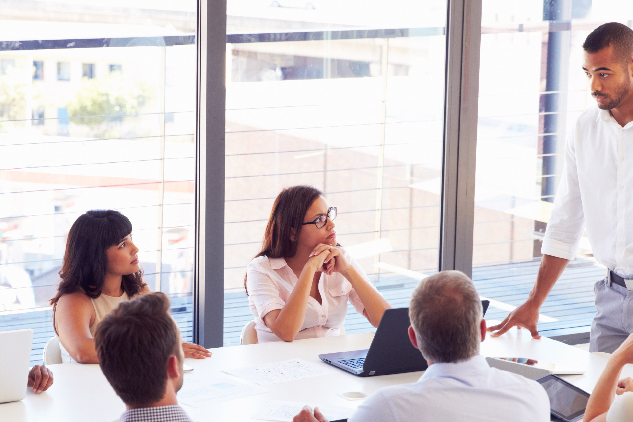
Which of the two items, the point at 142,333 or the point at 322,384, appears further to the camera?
the point at 322,384

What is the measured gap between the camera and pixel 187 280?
4.52 m

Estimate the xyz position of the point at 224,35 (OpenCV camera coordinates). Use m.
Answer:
(-0.35, -0.66, 4.35)

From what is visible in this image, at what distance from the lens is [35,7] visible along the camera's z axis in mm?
4072

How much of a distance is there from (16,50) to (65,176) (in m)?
0.49

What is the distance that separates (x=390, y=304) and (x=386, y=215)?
89 cm

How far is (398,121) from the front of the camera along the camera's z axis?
15.9ft

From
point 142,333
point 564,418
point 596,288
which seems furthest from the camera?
point 596,288

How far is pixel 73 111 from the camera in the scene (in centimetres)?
421

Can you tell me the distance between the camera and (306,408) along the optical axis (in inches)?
102

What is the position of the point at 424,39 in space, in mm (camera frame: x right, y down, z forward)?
(444, -707, 4851)

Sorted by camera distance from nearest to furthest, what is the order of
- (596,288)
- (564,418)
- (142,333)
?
(142,333) → (564,418) → (596,288)

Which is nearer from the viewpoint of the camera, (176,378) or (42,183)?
(176,378)

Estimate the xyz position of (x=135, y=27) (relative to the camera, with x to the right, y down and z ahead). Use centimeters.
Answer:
(-67, -68, 426)

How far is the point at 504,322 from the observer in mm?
3720

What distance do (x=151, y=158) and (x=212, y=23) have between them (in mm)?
557

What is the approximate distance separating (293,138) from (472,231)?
0.95 metres

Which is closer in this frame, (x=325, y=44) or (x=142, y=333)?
(x=142, y=333)

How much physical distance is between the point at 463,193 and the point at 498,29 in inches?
28.0

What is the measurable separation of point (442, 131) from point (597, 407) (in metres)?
2.29

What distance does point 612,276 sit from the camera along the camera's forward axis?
155 inches

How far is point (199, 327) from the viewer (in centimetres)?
450

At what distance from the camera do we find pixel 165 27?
4.30 m
